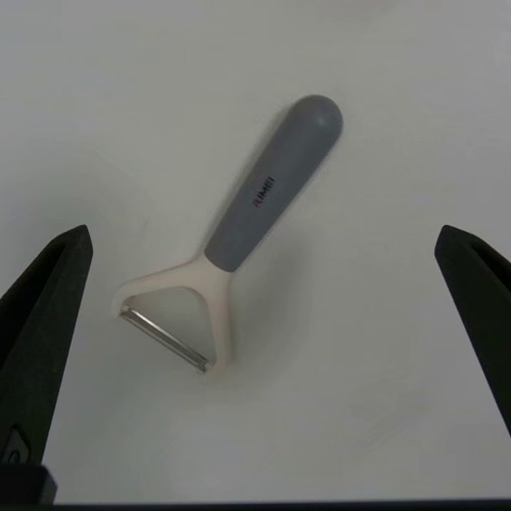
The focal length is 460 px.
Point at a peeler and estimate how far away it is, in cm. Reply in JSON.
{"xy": [309, 130], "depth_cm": 18.2}
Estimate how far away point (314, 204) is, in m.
0.208
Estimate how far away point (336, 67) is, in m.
0.193
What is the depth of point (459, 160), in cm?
19.4
